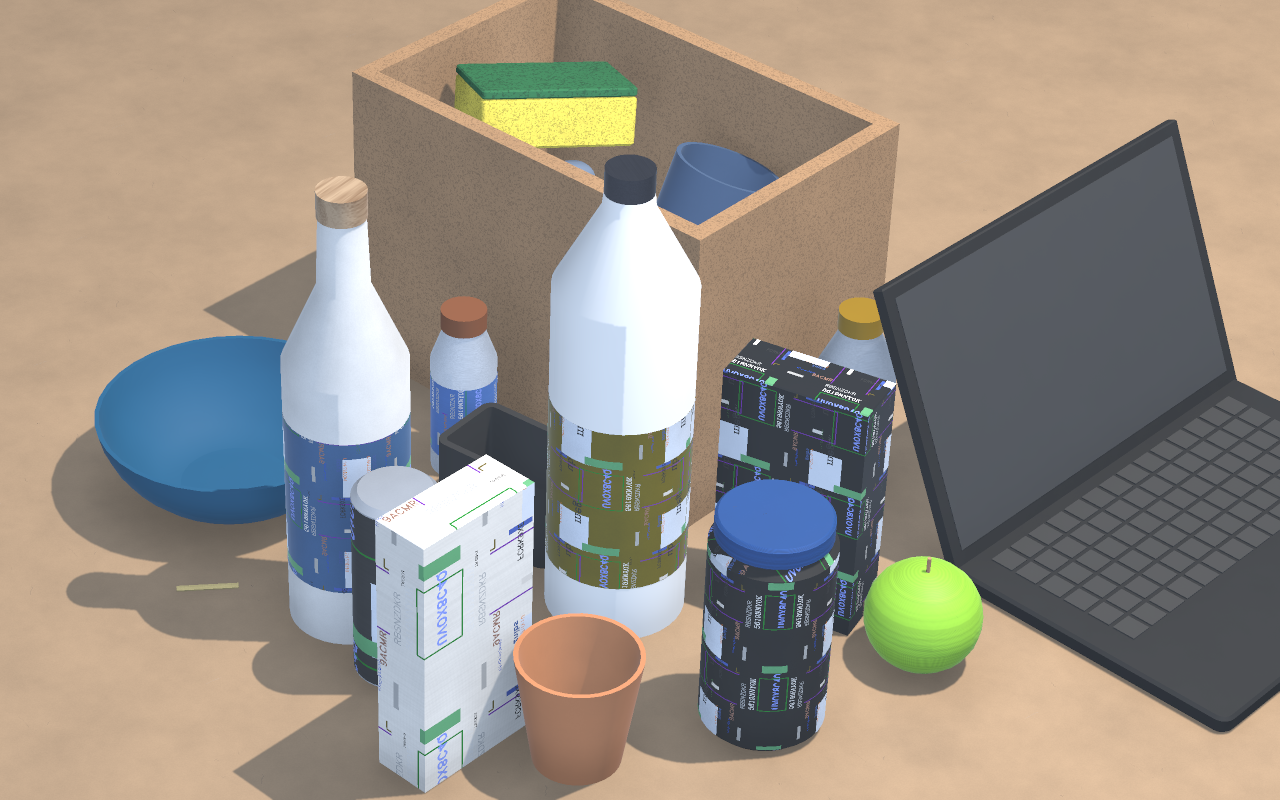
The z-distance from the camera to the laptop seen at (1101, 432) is 6.7 ft.
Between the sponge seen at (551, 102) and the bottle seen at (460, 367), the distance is 0.6 ft.
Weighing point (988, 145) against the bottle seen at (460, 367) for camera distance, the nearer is the bottle seen at (460, 367).
